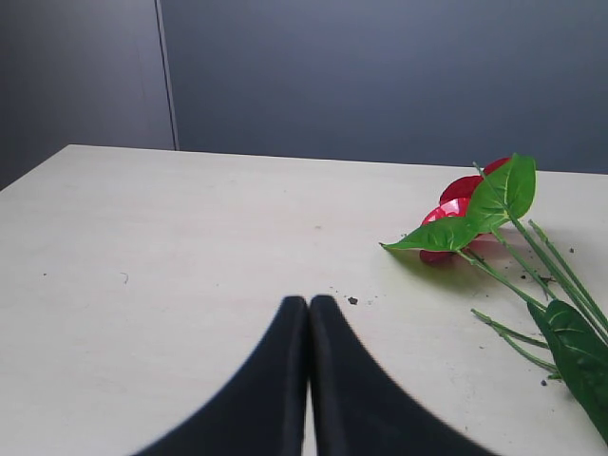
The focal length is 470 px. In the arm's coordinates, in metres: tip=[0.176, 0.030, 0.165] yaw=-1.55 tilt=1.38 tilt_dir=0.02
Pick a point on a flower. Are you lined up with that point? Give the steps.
Flower: at (454, 199)
Going straight down, the gripper lands: below the picture
Offset right in the picture ≈ 0.164 m
Offset up in the picture ≈ 0.337 m
Picture right, in the arm's axes = (cos(yaw), sin(yaw)) = (cos(-1.55), sin(-1.55)) = (0.021, -1.000)
Picture up, in the arm's axes = (-sin(yaw), cos(yaw)) = (1.000, 0.021)
Move = offset right · picture right + offset up · picture up = 0.164 · (0.021, -1.000) + 0.337 · (1.000, 0.021) = (0.340, -0.157) m
Goal = tip + move = (0.176, 0.030) + (0.340, -0.157) = (0.516, -0.127) m
Distance to move = √(0.340² + (-0.157)²) = 0.374 m
Lined up (within 0.02 m)? 0.374 ≥ 0.02, so no
